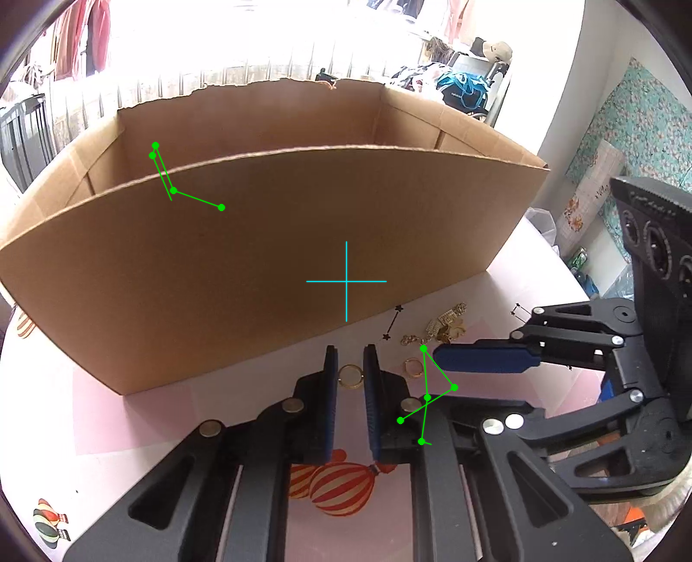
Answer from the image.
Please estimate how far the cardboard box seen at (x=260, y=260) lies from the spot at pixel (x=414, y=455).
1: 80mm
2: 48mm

1: 80mm

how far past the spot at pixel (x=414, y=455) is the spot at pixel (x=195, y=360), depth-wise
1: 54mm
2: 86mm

1: 54mm

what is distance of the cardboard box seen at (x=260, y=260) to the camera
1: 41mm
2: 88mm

2: 88mm

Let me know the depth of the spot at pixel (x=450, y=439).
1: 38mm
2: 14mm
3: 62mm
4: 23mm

3: 62mm

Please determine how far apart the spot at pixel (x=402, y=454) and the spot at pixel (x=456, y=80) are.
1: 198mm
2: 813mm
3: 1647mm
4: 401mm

3: 1647mm

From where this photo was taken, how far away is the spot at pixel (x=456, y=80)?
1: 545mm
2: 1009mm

2: 1009mm

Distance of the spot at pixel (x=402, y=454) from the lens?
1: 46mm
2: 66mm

2: 66mm

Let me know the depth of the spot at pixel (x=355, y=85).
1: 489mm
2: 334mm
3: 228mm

3: 228mm

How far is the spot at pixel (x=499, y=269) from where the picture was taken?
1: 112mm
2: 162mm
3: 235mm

3: 235mm

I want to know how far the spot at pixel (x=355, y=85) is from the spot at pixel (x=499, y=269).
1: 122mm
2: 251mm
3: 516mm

2: 251mm

